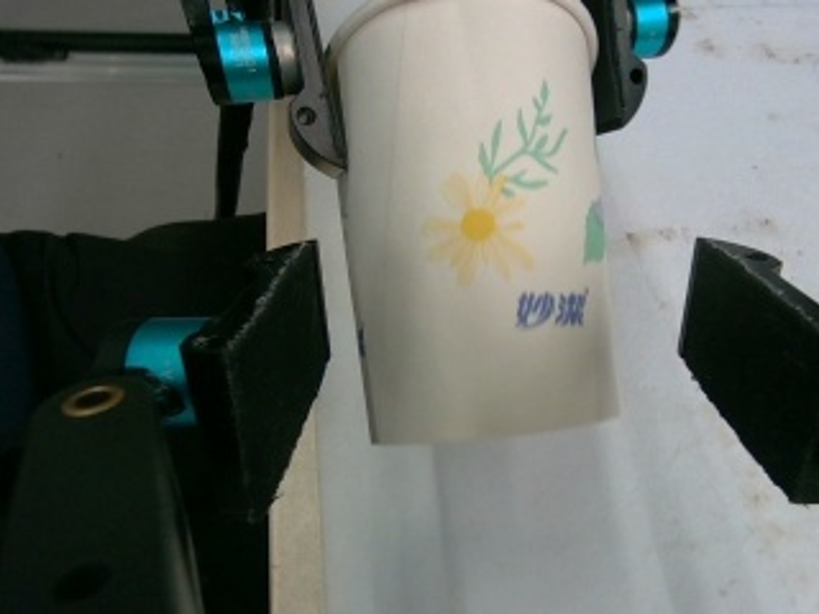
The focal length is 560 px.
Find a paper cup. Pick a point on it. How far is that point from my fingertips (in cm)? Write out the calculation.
Where the fingertips would meet: pixel (504, 338), depth: about 11.2 cm
Paper cup: pixel (474, 216), depth: about 10.1 cm
Forward = object depth - fingertip depth = 10.1 - 11.2 = -1.1 cm
Right of the fingertips: about -0.6 cm
Down from the fingertips: about -2.3 cm
Total distance = sqrt(forward^2 + right^2 + down^2) = sqrt((-1.1)^2 + (-0.6)^2 + (-2.3)^2) = 2.6 cm
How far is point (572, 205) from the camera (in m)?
0.105
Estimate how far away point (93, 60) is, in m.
1.158
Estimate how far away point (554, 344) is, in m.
0.103
